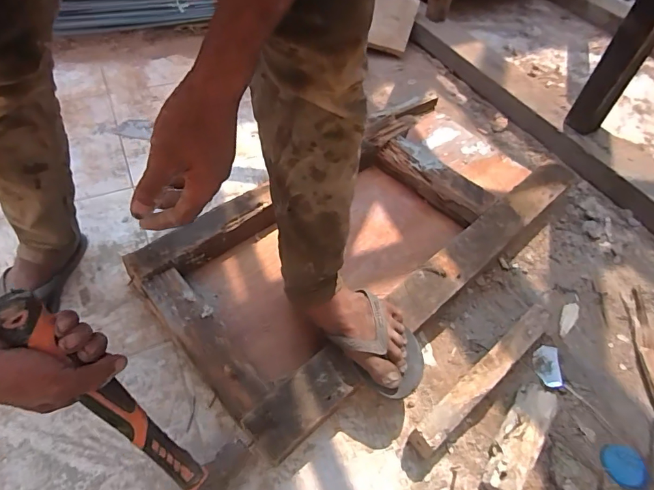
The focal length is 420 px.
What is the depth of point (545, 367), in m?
0.699
